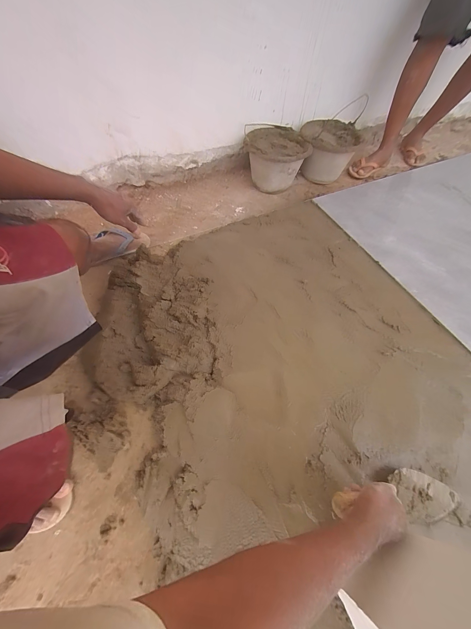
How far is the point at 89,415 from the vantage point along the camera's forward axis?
0.535 m

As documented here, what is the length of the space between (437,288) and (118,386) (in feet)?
3.030

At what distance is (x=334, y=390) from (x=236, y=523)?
1.130ft

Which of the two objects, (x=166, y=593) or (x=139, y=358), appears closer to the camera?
(x=166, y=593)

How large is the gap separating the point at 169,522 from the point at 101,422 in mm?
255

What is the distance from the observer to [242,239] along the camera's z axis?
0.834 m

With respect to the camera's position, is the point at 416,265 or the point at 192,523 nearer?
the point at 192,523

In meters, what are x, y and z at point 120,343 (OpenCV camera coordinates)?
(-0.289, 0.073, 0.592)

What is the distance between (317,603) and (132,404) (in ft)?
1.576

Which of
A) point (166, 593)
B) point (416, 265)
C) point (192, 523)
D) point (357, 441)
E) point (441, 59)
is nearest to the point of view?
point (166, 593)

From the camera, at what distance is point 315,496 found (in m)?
0.453

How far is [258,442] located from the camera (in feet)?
1.663

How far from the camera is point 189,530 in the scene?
0.420 m

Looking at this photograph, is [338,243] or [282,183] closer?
[338,243]

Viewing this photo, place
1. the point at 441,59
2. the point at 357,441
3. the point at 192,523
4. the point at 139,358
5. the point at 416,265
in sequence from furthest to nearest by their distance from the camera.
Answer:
the point at 441,59 → the point at 416,265 → the point at 139,358 → the point at 357,441 → the point at 192,523

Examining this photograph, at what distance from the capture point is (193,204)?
1008 millimetres

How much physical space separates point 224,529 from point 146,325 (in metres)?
0.463

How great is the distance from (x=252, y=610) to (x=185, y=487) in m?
0.279

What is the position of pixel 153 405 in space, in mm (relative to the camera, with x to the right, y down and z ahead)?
(-199, 221, 568)

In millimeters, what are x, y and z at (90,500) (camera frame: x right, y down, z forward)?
(-298, 380, 470)

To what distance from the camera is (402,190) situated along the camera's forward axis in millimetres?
1014

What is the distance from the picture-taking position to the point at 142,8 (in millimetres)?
734

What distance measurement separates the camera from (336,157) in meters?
0.966
